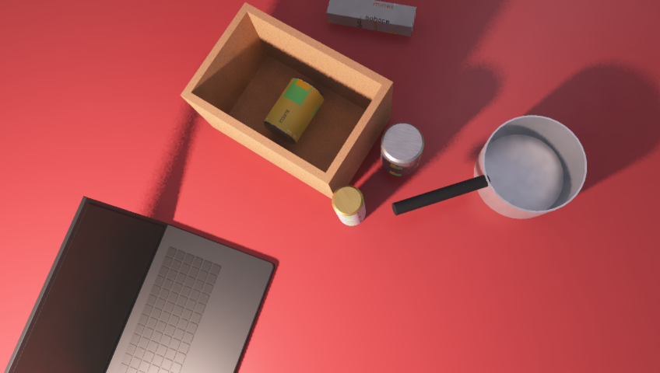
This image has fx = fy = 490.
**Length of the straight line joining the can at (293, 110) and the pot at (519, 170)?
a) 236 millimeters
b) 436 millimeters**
b

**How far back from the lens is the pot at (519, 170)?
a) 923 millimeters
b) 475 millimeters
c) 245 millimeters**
a

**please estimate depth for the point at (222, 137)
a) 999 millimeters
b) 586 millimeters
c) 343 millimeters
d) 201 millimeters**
a

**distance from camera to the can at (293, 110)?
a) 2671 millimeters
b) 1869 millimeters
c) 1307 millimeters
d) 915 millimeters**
d

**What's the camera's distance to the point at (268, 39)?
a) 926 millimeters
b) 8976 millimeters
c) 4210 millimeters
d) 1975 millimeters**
a

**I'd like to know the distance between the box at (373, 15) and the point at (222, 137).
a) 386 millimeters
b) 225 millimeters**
a

